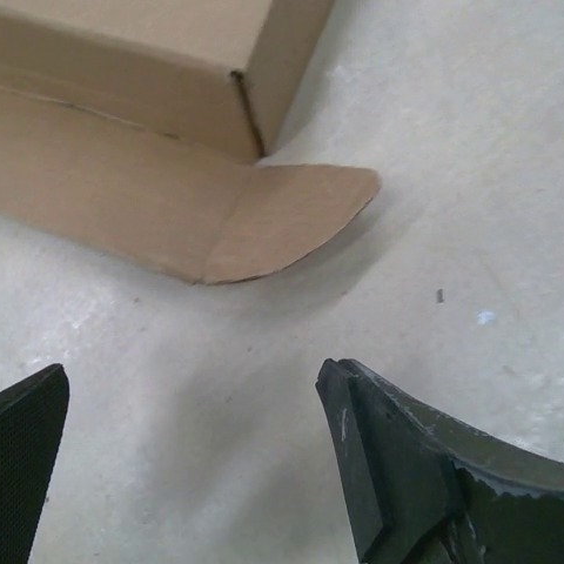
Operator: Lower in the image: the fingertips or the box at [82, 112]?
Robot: the fingertips
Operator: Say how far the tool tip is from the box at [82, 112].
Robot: about 12.5cm
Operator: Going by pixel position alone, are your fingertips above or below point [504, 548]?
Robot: above
